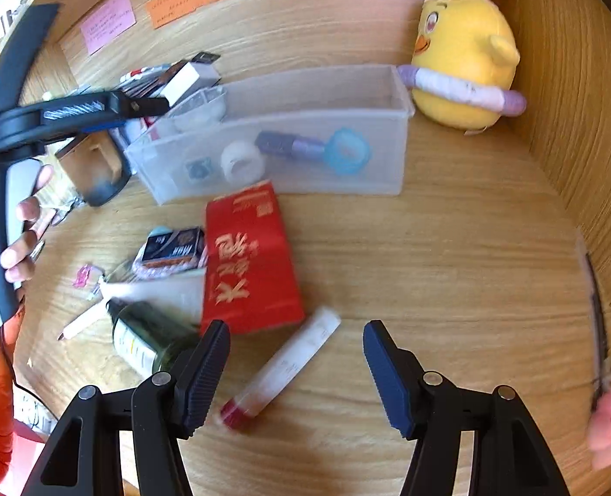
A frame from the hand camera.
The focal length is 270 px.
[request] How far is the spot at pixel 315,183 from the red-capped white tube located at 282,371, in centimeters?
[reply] ~14.9 centimeters
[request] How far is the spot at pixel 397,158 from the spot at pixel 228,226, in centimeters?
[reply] ~13.0 centimeters
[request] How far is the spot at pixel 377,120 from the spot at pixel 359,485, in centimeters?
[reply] ~20.7 centimeters
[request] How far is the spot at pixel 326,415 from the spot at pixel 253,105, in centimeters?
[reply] ~34.8 centimeters
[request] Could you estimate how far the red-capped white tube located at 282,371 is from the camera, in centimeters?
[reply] It's 12.8 centimeters away.
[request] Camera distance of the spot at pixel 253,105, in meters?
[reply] About 0.315 meters.
